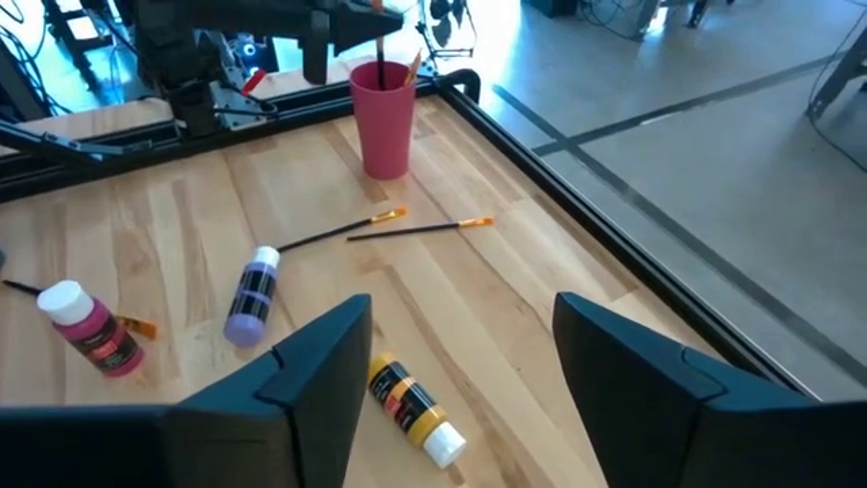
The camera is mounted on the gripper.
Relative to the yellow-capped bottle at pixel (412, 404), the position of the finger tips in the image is higher.
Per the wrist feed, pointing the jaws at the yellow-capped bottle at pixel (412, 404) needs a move down.
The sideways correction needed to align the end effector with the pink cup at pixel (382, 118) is 0.068 metres left.
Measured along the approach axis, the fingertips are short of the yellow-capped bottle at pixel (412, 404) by 0.179 metres.
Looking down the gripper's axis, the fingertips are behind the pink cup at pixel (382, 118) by 0.427 metres.
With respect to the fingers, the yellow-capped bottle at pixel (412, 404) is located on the left.
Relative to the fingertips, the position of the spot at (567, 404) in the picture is lower.
